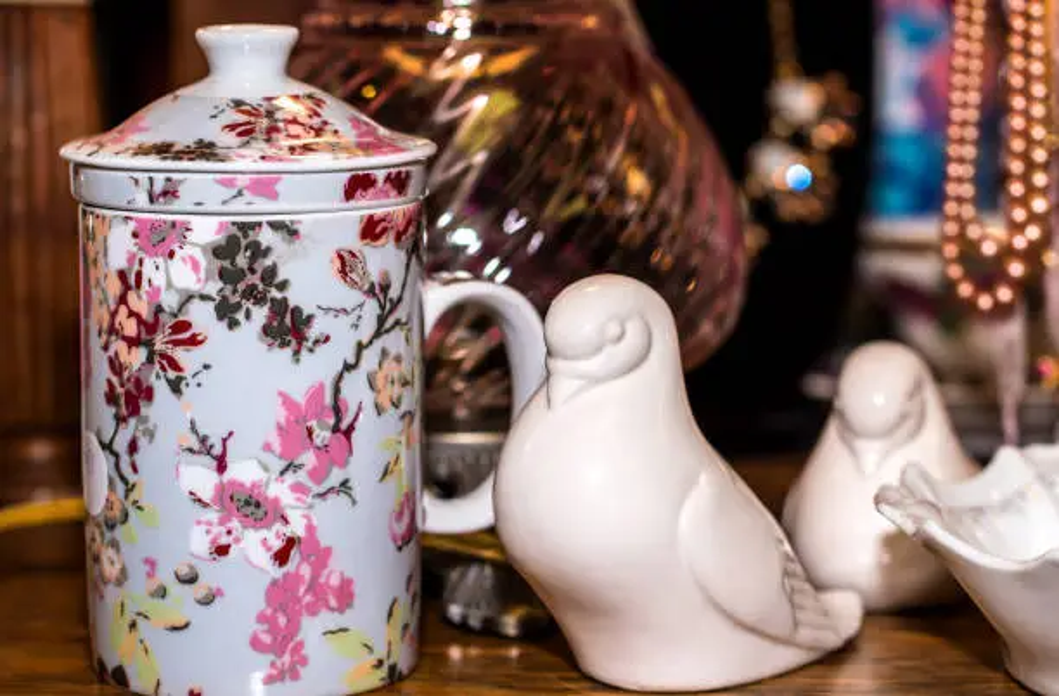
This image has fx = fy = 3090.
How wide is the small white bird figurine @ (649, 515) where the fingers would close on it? From the image, the width of the small white bird figurine @ (649, 515) is estimated at 5.3 cm.
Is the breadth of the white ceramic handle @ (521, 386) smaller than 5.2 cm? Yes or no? yes
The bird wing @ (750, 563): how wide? Width-wise, the bird wing @ (750, 563) comes in at 2.3 cm.
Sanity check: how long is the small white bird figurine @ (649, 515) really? The physical length of the small white bird figurine @ (649, 515) comes to roughly 9.5 cm.
